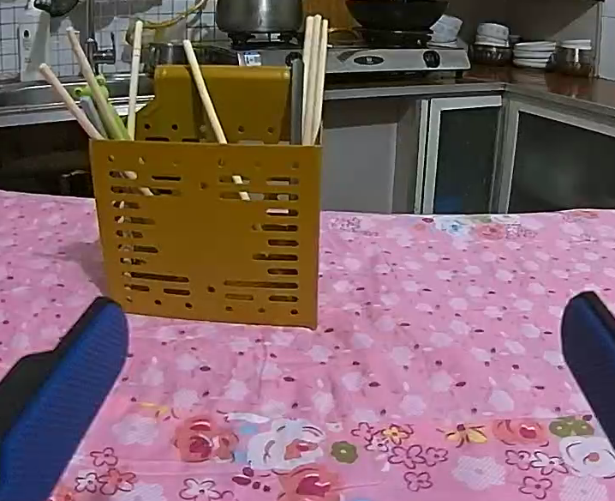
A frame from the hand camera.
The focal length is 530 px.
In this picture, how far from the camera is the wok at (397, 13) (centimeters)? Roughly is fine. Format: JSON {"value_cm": 140}
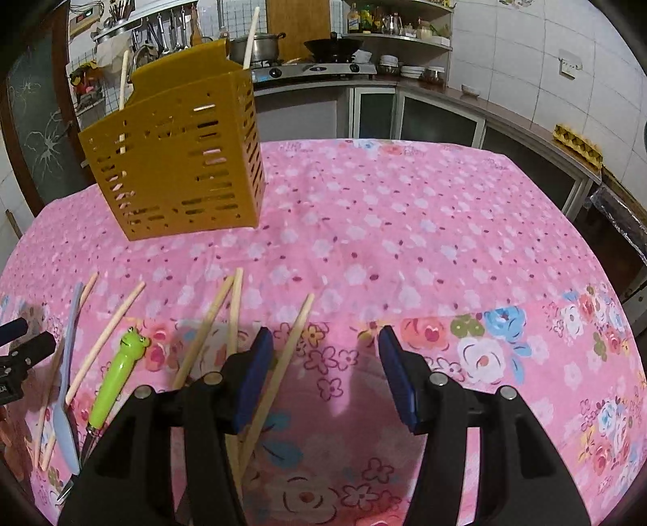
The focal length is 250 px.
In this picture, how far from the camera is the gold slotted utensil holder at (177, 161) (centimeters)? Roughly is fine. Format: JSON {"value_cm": 15}
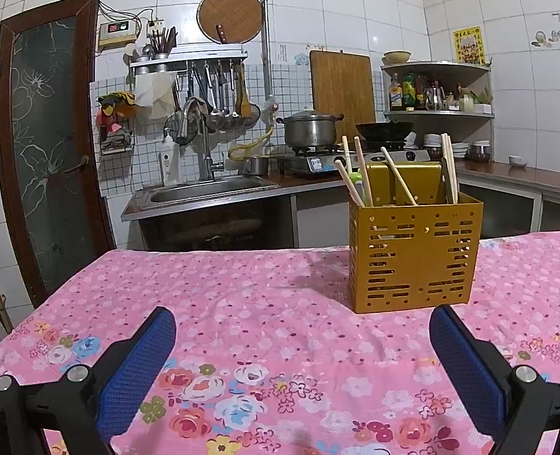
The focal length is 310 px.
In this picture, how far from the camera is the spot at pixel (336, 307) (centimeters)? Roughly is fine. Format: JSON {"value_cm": 36}
